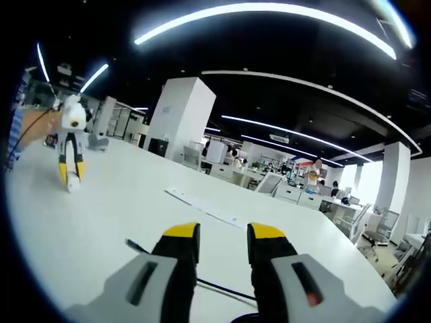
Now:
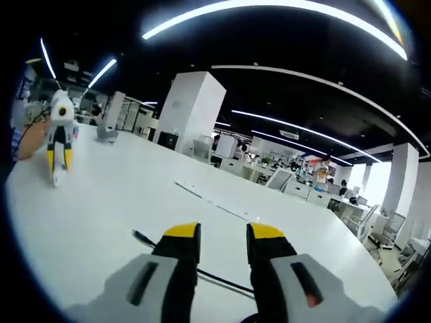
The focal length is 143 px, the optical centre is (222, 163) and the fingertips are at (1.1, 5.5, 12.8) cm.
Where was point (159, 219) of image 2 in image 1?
[149, 226]
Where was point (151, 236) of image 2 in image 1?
[143, 245]
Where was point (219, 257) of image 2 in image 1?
[211, 263]
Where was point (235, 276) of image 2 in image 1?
[227, 281]
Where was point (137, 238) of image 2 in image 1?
[130, 246]
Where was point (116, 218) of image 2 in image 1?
[109, 227]
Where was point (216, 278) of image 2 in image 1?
[209, 284]
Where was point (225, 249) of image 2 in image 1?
[216, 255]
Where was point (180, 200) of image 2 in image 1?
[170, 209]
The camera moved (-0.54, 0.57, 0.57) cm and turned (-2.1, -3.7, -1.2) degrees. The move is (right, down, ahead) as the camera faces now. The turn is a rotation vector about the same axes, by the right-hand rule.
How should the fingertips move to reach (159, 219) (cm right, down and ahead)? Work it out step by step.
Same point in image 1: (149, 226)
Lens distortion: too large to triangulate
Depth by eye ≈ 24.1 cm
Right of the camera ≈ -12.3 cm
Down from the camera ≈ 10.8 cm
From the fingertips = (right, down, depth) − fingertips = (-12.3, 10.8, 24.1) − (1.1, 5.5, 12.8) = (-13.4, 5.3, 11.3) cm
Would closing now pinch that exact spot? no
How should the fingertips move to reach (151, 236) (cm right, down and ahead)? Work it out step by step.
Same point in image 1: (143, 245)
Lens distortion: too large to triangulate
Depth by eye ≈ 18.4 cm
Right of the camera ≈ -11.4 cm
Down from the camera ≈ 11.7 cm
From the fingertips = (right, down, depth) − fingertips = (-11.4, 11.7, 18.4) − (1.1, 5.5, 12.8) = (-12.5, 6.2, 5.6) cm
Would closing now pinch that exact spot? no
